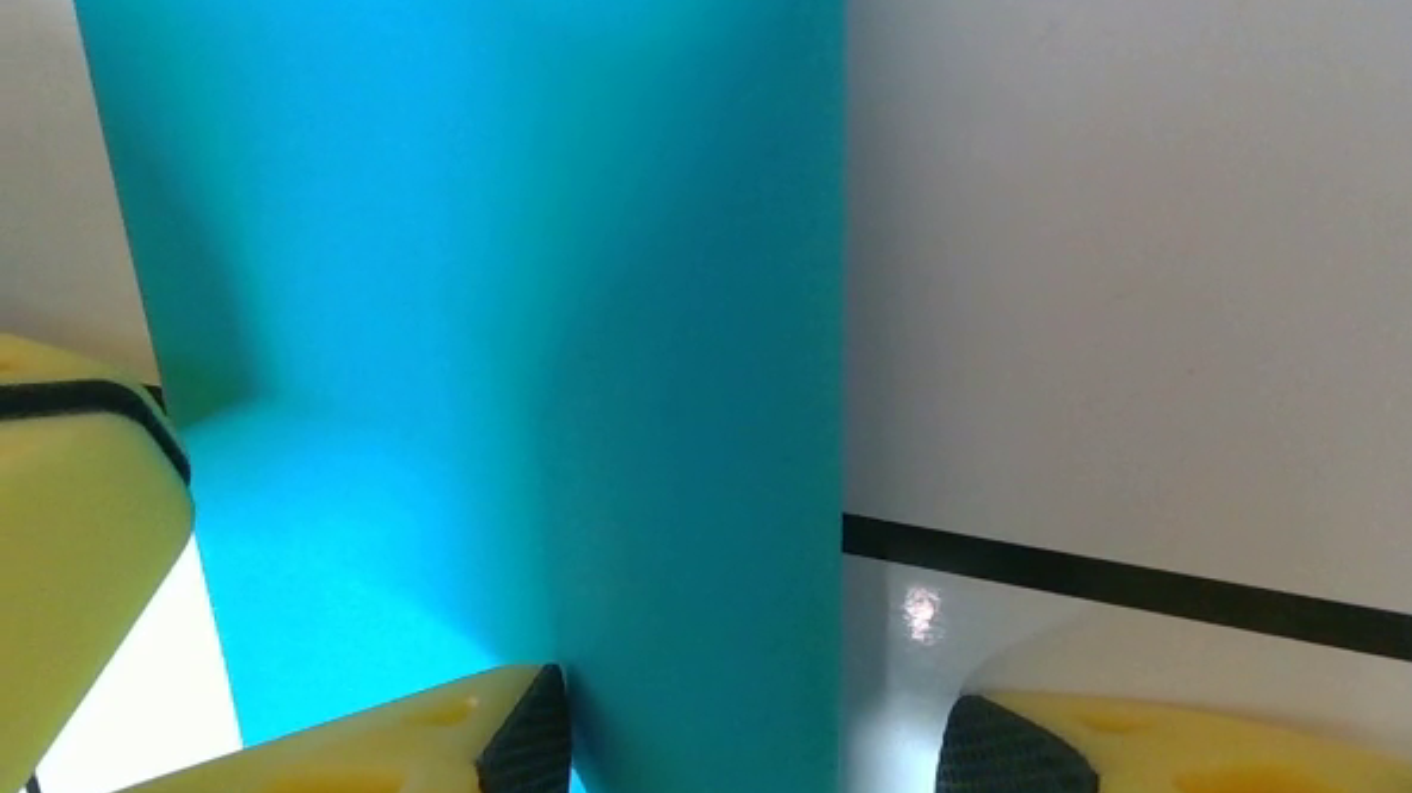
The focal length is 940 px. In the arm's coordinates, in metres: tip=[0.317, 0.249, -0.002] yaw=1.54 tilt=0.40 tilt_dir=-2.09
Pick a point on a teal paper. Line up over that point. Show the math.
Teal paper: at (467, 63)
Where the gripper would land: (781, 707)
Gap right in the image ≈ -0.023 m
Gap up in the image ≈ 0.061 m
Image right, in the arm's axes = (cos(yaw), sin(yaw)) = (cos(1.54), sin(1.54)) = (0.031, 1.000)
Image up, in the arm's axes = (-sin(yaw), cos(yaw)) = (-1.000, 0.031)
Move = gap right × image right + gap up × image up = -0.023 × (0.031, 1.000) + 0.061 × (-1.000, 0.031) = (-0.062, -0.021) m
New position = tip + move = (0.317, 0.249) + (-0.062, -0.021) = (0.255, 0.228) m
Length of the move = √((-0.062)² + (-0.021)²) = 0.065 m
Lined up to begin with (within 0.02 m)? 0.065 ≥ 0.02, so no
